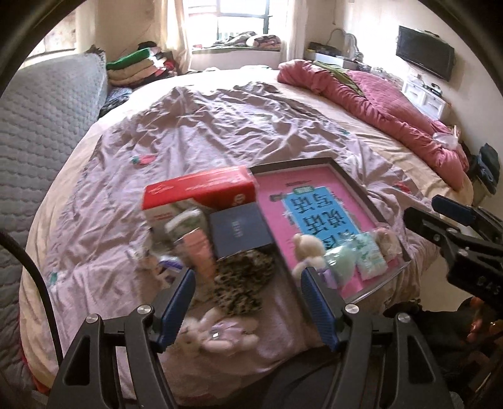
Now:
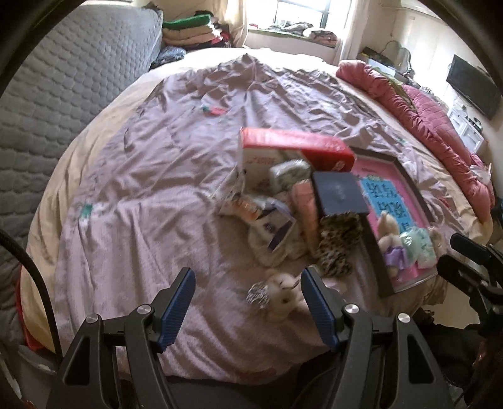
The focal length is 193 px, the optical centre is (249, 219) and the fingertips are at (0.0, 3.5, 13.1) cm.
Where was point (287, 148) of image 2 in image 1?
[178, 200]
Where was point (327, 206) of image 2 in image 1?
[221, 249]
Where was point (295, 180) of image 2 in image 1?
[191, 229]
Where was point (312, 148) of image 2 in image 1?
[203, 191]
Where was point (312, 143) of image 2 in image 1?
[206, 186]
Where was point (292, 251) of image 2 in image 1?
[199, 295]
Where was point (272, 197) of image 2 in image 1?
[171, 250]
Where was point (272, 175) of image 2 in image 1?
[166, 231]
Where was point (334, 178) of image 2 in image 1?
[234, 214]
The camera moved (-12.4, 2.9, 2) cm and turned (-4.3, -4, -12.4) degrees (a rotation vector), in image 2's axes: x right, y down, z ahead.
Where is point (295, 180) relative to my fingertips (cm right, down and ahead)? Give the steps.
In image 1: (191, 229)
Lens distortion: small
With the camera's turn undone = (191, 229) rotated by (4.3, 4, 12.4) degrees = (206, 204)
Parallax in x = 206 - 295 = -89 px
Pixels from centre = 206 - 249 = -43 px
Depth = (focal length * move right - pixels from centre * move ahead) / parallax = (193 * (-12.4) - (-43) * 2) / (-89) = (-2393.2 - (-86)) / (-89) = -2307.2 / (-89) = 25.9 cm
Right of the camera ~ 6.4 cm
Down from the camera ~ -5.4 cm
From the fingertips = (right, down, depth) - fingertips = (6.4, -5.4, 25.9) - (0.0, 3.5, 13.1) = (6.4, -8.9, 12.8) cm
Is that point where the fingertips would close? no
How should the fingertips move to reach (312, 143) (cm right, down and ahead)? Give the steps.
In image 1: (206, 186)
Lens distortion: too large to triangulate
Depth ~ 26.1 cm
Right of the camera ~ 9.4 cm
Down from the camera ~ -11.3 cm
From the fingertips = (right, down, depth) - fingertips = (9.4, -11.3, 26.1) - (0.0, 3.5, 13.1) = (9.4, -14.8, 13.0) cm
Is that point where the fingertips would close? no
